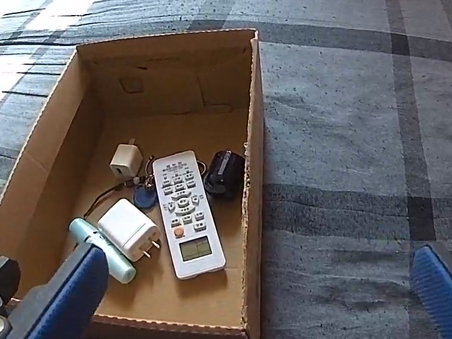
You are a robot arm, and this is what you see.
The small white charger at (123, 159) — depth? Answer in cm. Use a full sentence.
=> Along the camera's viewing axis, the small white charger at (123, 159) is 38.3cm out.
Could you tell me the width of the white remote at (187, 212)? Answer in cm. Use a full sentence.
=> The physical width of the white remote at (187, 212) comes out to 4.8cm.
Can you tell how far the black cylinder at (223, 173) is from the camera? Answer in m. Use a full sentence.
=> From the viewpoint of this photo, the black cylinder at (223, 173) is 0.357m away.
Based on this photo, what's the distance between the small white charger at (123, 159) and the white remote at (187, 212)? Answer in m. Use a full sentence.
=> distance from the small white charger at (123, 159) to the white remote at (187, 212) is roughly 0.099m
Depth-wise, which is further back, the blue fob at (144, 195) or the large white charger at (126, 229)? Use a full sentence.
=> Looking at the blue fob at (144, 195) and the large white charger at (126, 229), the one further back is the blue fob.
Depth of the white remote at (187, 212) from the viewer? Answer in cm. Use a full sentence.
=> In this image, the depth of the white remote at (187, 212) is roughly 34.5cm.
